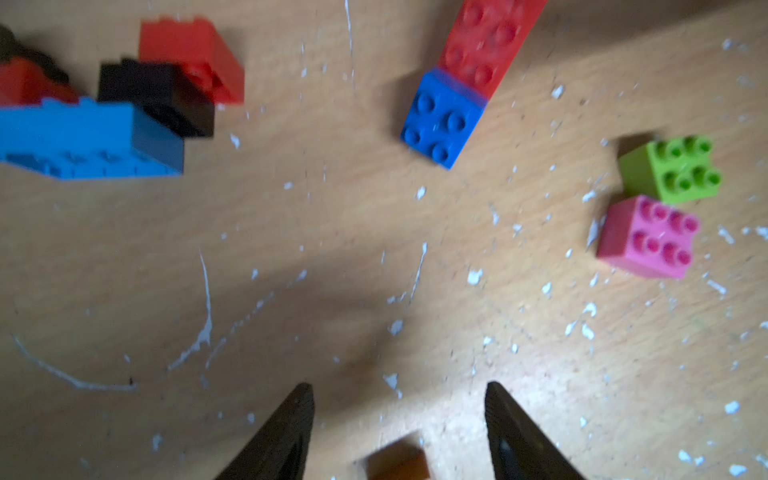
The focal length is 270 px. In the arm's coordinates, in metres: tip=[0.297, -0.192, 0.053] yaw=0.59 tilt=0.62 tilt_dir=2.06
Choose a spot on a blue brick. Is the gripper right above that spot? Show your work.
Blue brick: at (86, 141)
Going straight down, the gripper lands at: (386, 359)
Offset right in the picture ≈ -0.130 m
Offset up in the picture ≈ 0.093 m
Picture right, in the arm's axes = (cos(yaw), sin(yaw)) = (cos(0.59), sin(0.59)) = (0.831, 0.556)
Picture up, in the arm's axes = (-sin(yaw), cos(yaw)) = (-0.556, 0.831)
Move = offset right * picture right + offset up * picture up = -0.130 * (0.831, 0.556) + 0.093 * (-0.556, 0.831) = (-0.160, 0.005) m
Goal = tip + move = (0.297, -0.192) + (-0.160, 0.005) = (0.137, -0.187) m
Length of the move = sqrt((-0.160)^2 + 0.005^2) = 0.160 m
Lined up (within 0.02 m)? 0.160 >= 0.02, so no
